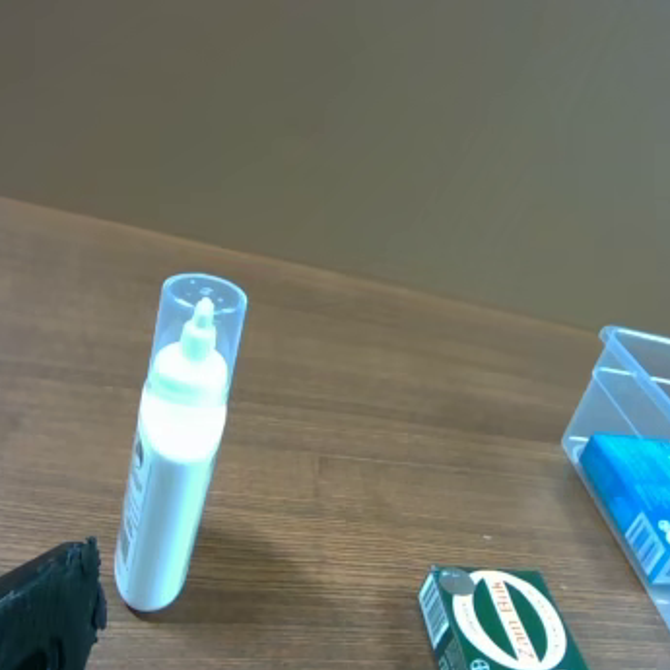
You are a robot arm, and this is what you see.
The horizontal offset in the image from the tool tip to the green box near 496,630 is 4 cm right.
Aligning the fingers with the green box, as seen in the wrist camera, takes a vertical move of 16 cm down.
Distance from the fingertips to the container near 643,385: 34 cm.
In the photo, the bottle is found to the left of the gripper.
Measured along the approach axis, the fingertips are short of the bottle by 11 cm.
